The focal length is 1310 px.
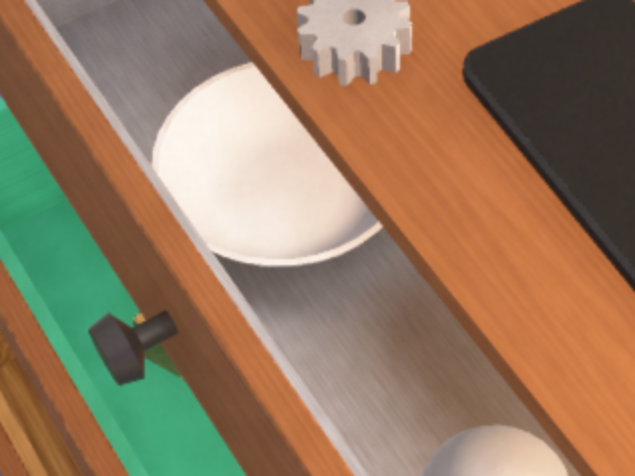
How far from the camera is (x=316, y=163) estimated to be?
590 mm

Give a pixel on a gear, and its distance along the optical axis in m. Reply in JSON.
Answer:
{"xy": [354, 31], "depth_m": 0.460}

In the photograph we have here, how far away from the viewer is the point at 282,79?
18.36 inches

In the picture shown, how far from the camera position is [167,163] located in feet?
1.88

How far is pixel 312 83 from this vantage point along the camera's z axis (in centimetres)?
46.5

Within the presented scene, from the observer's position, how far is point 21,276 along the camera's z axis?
2.007ft

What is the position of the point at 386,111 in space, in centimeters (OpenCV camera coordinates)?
(2.4, -4.4, 45.6)

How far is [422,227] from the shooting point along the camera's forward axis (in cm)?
42.6

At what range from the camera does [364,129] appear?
45.1cm

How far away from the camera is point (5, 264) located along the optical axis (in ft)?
2.02
